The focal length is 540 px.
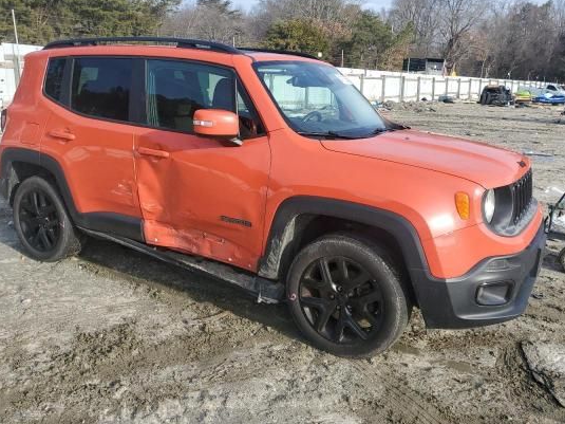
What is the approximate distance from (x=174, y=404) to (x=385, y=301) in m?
1.34

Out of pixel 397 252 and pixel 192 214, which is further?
pixel 192 214

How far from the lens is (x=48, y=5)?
31.3 m

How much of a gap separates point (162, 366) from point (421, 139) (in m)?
2.32

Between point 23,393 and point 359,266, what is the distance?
2.06 m

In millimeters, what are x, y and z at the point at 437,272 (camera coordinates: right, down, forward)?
(856, 331, 3006)

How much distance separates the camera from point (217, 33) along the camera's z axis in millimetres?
41740

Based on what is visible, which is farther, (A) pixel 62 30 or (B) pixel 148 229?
(A) pixel 62 30

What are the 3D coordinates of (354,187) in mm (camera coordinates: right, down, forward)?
(414, -141, 3116)

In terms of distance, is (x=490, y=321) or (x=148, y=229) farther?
(x=148, y=229)

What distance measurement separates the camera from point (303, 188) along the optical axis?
326 centimetres

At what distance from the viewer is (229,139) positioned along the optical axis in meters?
3.54

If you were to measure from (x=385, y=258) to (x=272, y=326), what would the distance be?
3.69 ft

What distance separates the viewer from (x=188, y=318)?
4.00 meters

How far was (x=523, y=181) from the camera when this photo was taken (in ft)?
11.9

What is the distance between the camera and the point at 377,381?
129 inches

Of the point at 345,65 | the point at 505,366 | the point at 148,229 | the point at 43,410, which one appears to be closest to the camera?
the point at 43,410

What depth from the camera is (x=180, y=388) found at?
3138 millimetres

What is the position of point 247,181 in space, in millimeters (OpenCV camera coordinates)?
(-228, -200, 3494)

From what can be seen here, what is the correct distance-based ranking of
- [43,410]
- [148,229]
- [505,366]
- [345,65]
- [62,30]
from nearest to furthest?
[43,410] → [505,366] → [148,229] → [62,30] → [345,65]

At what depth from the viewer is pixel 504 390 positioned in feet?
10.5

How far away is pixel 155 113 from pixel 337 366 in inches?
87.9

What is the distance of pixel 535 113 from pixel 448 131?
51.6 ft
